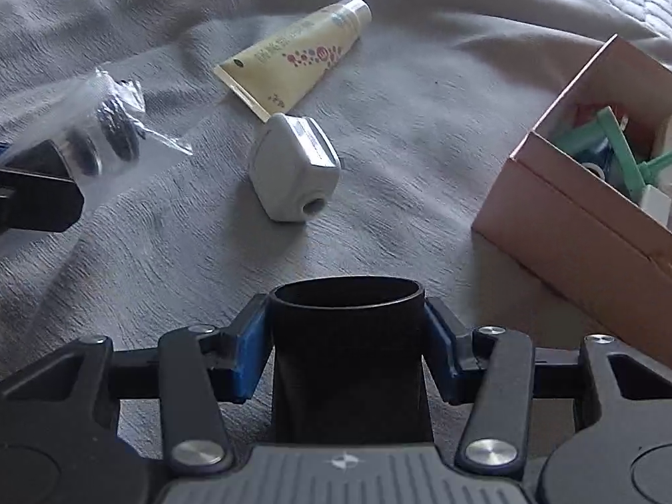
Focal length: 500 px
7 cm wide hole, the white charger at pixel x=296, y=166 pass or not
Yep
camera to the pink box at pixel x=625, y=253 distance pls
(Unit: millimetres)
199
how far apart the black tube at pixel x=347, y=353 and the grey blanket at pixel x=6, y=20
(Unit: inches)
11.9
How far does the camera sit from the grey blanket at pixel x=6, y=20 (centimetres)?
25.5
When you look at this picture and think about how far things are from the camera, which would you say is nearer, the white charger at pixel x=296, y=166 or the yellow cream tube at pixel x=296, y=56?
white charger
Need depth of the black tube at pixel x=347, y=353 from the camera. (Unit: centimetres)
11.0
